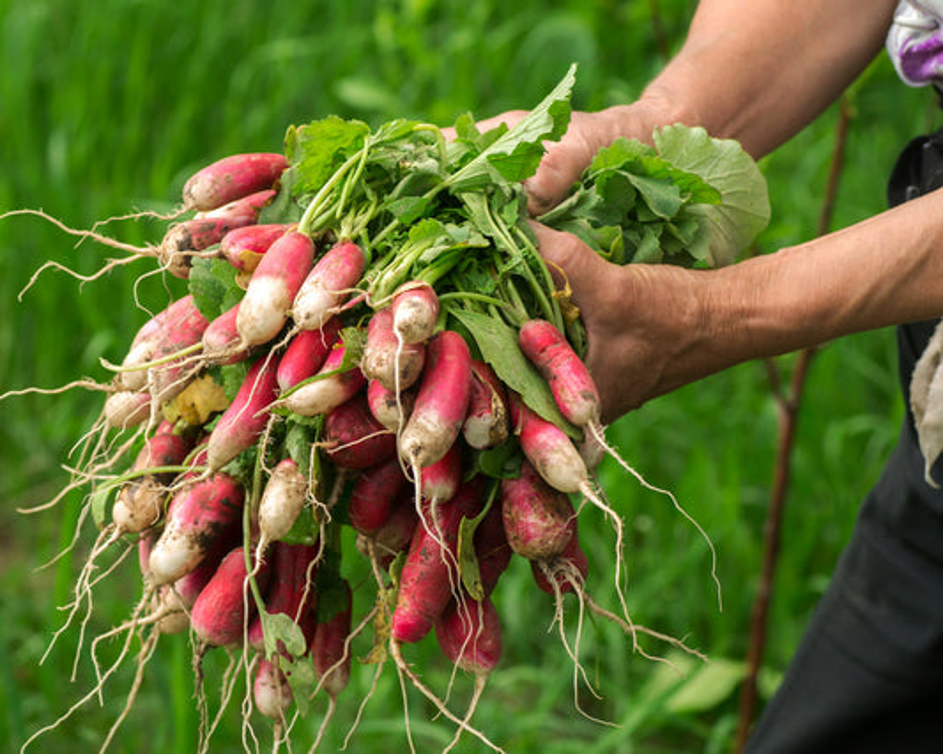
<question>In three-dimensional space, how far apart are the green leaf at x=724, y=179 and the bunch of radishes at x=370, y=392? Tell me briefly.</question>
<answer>approx 10.2 in</answer>
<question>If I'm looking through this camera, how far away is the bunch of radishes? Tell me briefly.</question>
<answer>Somewhere near 33.9 in.</answer>
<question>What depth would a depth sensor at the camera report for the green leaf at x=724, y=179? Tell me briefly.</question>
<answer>Around 38.3 in.</answer>
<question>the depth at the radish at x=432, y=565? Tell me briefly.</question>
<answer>Maybe 34.6 in.</answer>
